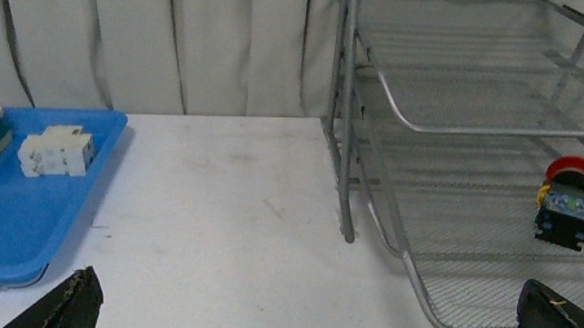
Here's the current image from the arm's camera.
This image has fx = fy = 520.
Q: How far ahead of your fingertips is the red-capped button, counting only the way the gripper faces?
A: Around 23.7 cm.
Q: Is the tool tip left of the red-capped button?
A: Yes.
